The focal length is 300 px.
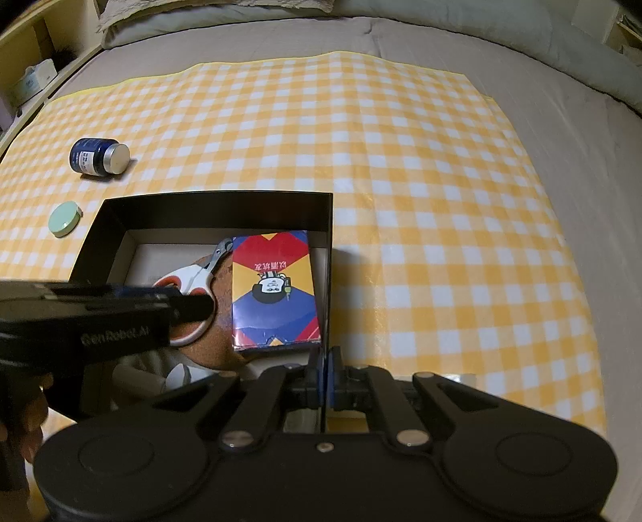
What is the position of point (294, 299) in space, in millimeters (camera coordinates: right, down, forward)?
(-22, 15, 202)

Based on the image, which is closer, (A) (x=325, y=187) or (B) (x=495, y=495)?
(B) (x=495, y=495)

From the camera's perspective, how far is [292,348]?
0.21 metres

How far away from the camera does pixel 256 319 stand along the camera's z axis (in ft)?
0.64

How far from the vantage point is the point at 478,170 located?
0.31m

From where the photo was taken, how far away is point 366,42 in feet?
1.57

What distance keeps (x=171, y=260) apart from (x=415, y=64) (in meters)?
0.53

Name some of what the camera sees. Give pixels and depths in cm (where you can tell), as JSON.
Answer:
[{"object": "yellow-and-white checked cloth", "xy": [401, 169], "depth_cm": 29.9}, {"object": "round mint-green case", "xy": [64, 218]}, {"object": "silver cap", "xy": [118, 158], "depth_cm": 28.6}, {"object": "grey bed", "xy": [582, 169]}, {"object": "cork coaster", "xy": [219, 353], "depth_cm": 20.2}, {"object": "black open box", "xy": [217, 209], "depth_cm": 21.4}]

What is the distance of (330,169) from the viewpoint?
11.66 inches

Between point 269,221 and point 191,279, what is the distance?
77 millimetres

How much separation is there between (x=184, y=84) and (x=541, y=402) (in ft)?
2.12

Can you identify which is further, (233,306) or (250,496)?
(233,306)

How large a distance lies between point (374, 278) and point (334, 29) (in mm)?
647

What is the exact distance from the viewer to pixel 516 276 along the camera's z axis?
24.7 cm

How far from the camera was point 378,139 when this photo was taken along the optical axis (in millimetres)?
318

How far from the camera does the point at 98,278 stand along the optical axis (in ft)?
0.65

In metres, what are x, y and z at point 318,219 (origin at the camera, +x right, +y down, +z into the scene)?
(-0.007, -0.044, 0.221)

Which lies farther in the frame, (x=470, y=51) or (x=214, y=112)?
(x=470, y=51)
